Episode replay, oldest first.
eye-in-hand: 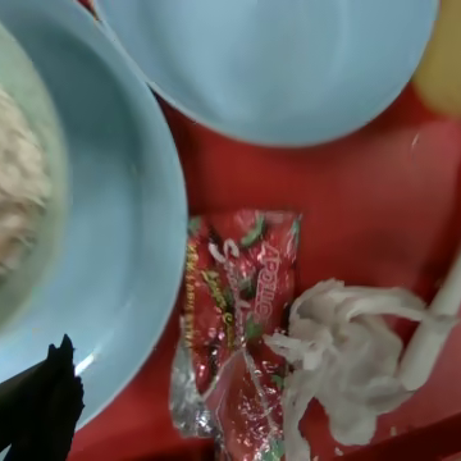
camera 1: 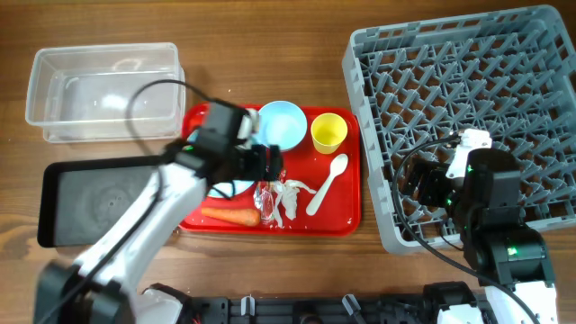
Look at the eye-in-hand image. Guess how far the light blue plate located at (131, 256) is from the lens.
about 6.7 in
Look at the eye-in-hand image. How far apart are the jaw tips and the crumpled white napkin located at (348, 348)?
about 4.4 in
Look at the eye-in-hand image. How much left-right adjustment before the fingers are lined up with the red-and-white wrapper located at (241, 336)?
left: 0.6 in
